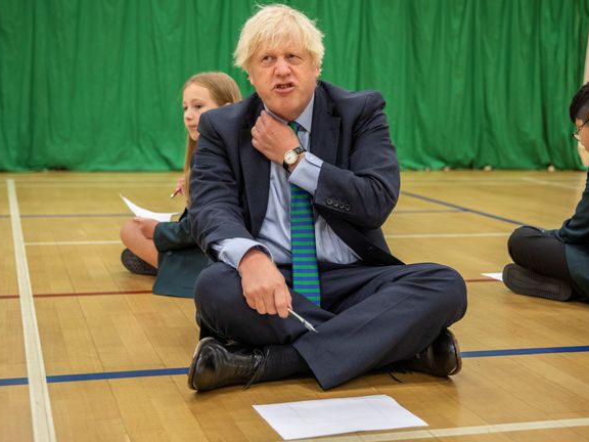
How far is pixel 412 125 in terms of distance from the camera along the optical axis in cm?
841

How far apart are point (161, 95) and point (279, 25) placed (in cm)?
556

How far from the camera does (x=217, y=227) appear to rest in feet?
7.00

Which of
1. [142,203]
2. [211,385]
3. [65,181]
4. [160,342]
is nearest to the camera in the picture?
[211,385]

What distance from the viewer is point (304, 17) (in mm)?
2201

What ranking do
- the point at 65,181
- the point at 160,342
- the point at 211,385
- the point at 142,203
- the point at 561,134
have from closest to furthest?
the point at 211,385 → the point at 160,342 → the point at 142,203 → the point at 65,181 → the point at 561,134

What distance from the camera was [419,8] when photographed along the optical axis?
8270 millimetres

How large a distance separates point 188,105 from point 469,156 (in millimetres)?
5773

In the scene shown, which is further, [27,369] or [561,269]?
[561,269]

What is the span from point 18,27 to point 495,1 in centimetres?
441

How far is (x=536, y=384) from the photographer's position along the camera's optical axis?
218 cm

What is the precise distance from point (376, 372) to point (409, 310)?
217 mm

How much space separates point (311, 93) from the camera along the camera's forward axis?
226 centimetres

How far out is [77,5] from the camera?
7241 mm

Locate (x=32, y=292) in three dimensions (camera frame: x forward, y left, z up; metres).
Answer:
(3.12, 0.93, -0.25)

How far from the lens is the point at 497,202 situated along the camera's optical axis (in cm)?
605

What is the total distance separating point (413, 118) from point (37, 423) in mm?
6899

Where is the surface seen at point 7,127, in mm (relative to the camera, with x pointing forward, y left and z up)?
(7188, 2329, 760)

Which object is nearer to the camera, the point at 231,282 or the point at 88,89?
the point at 231,282

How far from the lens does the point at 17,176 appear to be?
22.7 ft

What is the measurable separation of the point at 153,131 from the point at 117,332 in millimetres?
5129

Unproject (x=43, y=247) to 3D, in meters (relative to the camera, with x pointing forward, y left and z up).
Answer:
(4.01, 1.14, -0.12)

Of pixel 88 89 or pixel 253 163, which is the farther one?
pixel 88 89
